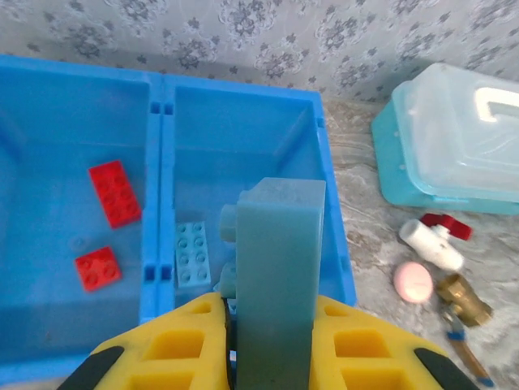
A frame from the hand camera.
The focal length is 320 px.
| far object the blue bin at (x=73, y=118) vs the small pink disc at (x=413, y=280) | The small pink disc. |
| camera-to-red lego at (x=116, y=194) distance | 0.317 meters. |
| dist the red lego at (x=116, y=194) to the small pink disc at (x=413, y=280) | 0.351 meters. |
| length of the red lego at (x=116, y=194) | 0.066 meters. |
